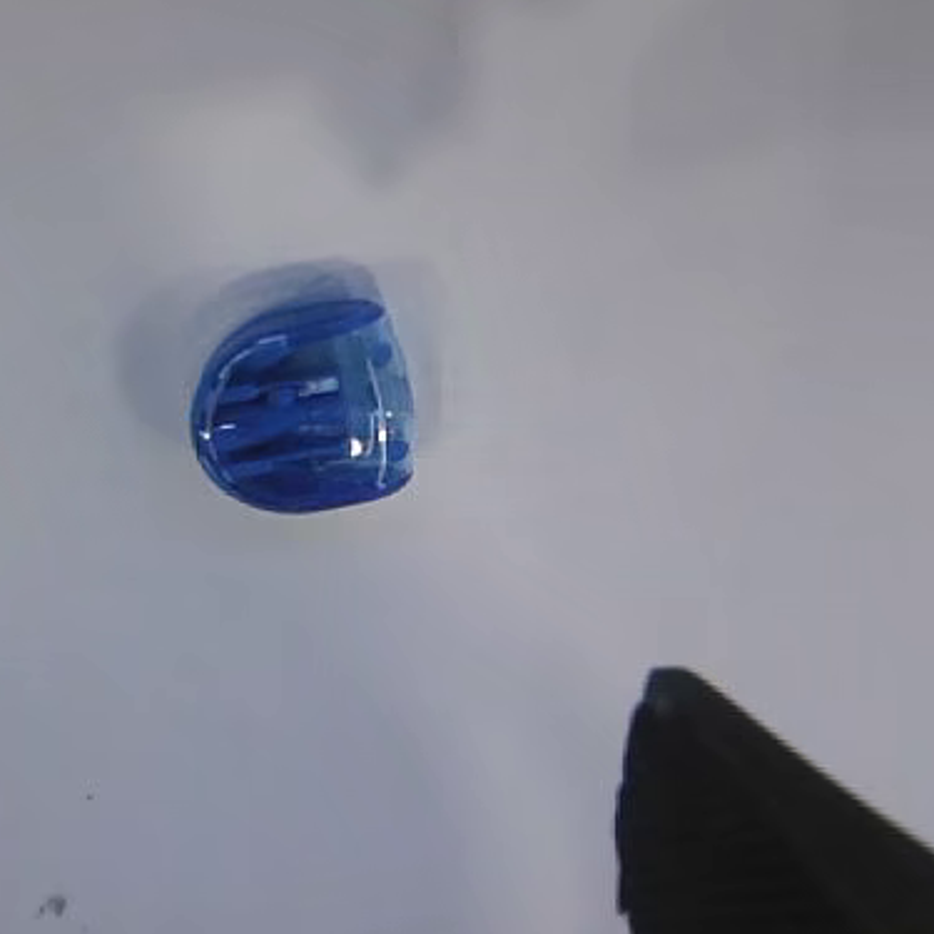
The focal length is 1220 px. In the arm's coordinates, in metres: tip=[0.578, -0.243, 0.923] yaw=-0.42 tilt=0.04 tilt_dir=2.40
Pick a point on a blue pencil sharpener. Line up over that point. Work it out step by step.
Blue pencil sharpener: pixel (305, 414)
Where the gripper would land: (305, 354)
Error right in the picture ≈ 0.000 m
Error up in the picture ≈ -0.010 m
Picture right, in the arm's axes = (cos(yaw), sin(yaw)) = (cos(-0.42), sin(-0.42)) = (0.913, -0.408)
Picture up, in the arm's axes = (-sin(yaw), cos(yaw)) = (0.408, 0.913)
Move = error right × picture right + error up × picture up = 0.000 × (0.913, -0.408) + (-0.010) × (0.408, 0.913) = (-0.004, -0.009) m
Goal = tip + move = (0.578, -0.243) + (-0.004, -0.009) = (0.574, -0.252) m
Distance to move = √((-0.004)² + (-0.009)²) = 0.010 m
Lined up to begin with (within 0.02 m)? 0.010 < 0.02, so yes
